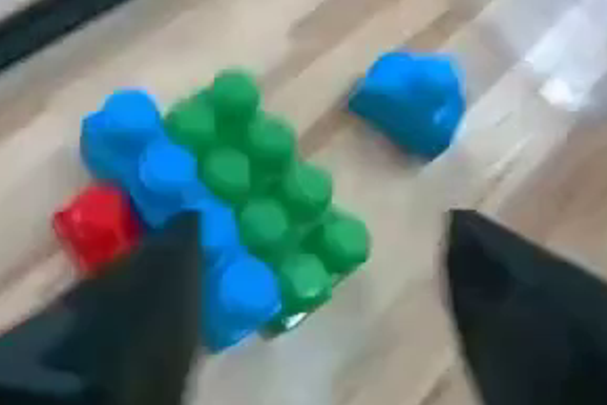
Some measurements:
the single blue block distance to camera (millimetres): 394
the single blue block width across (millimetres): 62
